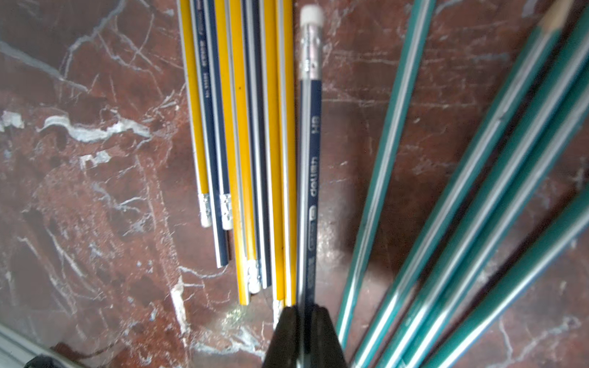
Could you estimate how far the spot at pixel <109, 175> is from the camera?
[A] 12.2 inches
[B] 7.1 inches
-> B
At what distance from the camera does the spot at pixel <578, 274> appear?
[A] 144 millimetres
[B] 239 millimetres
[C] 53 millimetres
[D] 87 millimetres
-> D
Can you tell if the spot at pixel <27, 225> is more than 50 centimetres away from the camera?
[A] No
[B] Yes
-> A
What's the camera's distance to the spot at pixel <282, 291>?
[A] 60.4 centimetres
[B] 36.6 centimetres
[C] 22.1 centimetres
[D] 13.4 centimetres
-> D
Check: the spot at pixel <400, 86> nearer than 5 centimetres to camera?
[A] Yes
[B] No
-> B
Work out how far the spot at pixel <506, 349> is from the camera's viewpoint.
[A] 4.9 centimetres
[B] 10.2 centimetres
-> B
